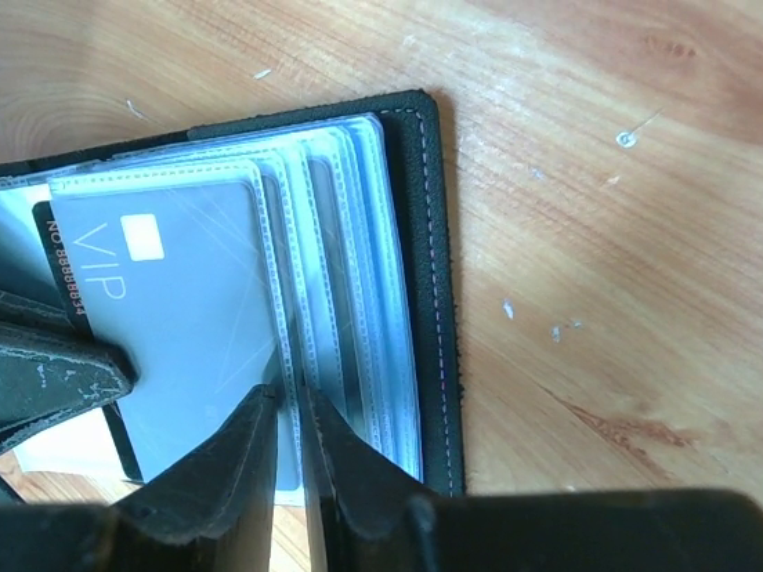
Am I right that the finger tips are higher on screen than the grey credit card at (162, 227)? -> No.
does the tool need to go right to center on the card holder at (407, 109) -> Yes
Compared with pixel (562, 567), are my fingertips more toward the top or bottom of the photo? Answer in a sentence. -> The fingertips are closer to the top edge than pixel (562, 567).
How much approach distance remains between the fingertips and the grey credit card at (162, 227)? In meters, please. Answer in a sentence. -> The grey credit card at (162, 227) is 0.020 m ahead.
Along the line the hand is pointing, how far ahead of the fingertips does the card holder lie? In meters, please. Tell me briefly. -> Approximately 0.032 m.
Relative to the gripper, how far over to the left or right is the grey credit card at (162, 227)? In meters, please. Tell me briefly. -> Estimate: 0.024 m left.
